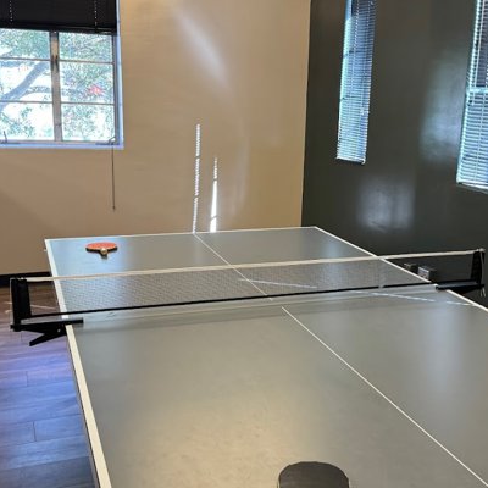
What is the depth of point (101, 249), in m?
2.89
